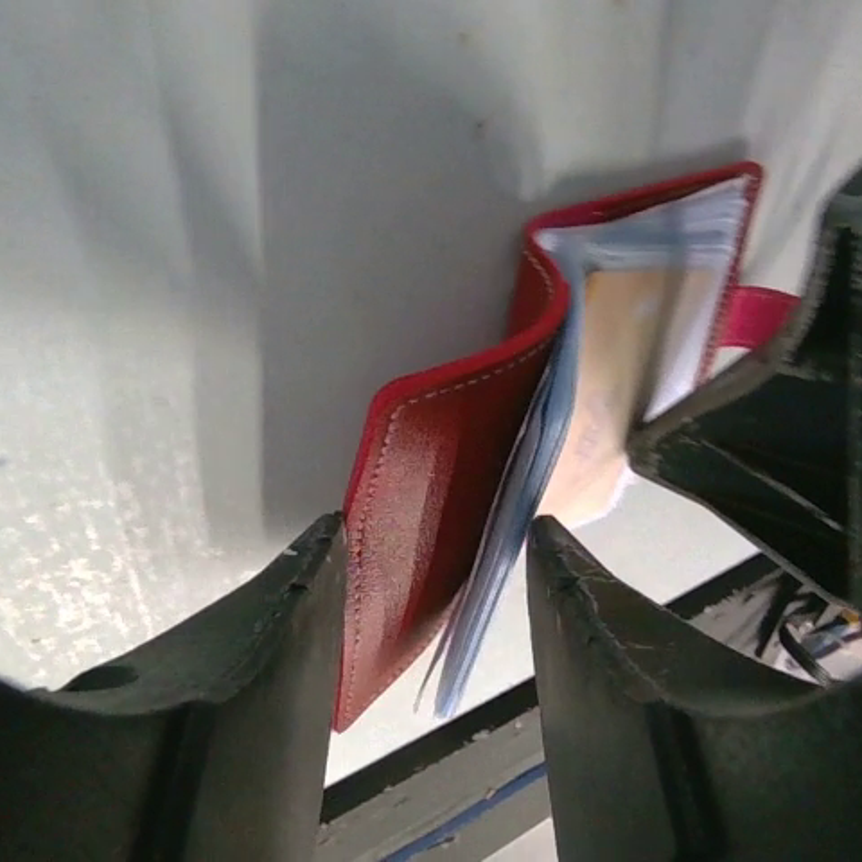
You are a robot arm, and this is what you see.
- camera-to-wallet near x=449, y=412 distance: 14 cm.
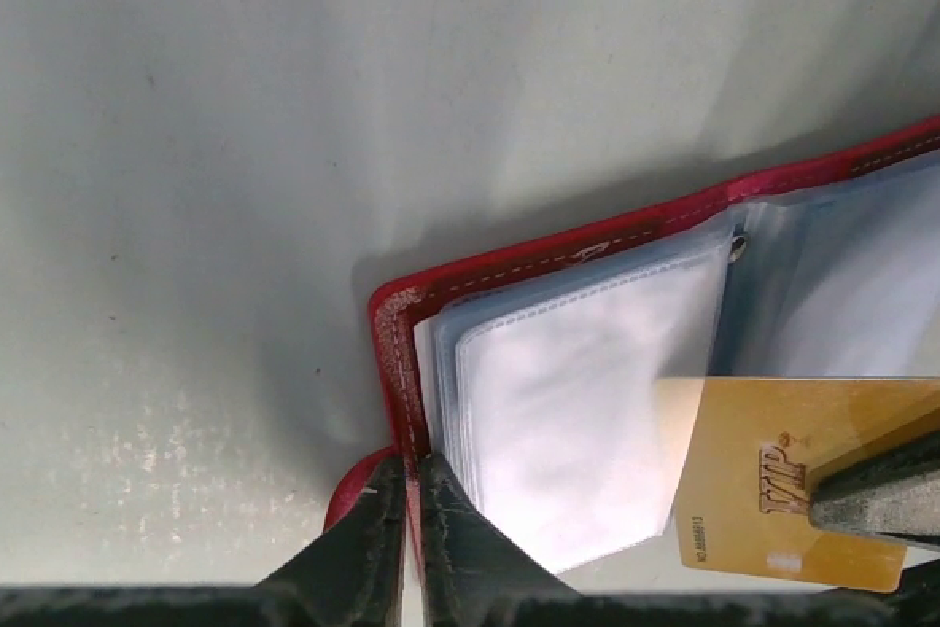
- camera-to-wallet near x=778, y=276 distance: 15 cm.
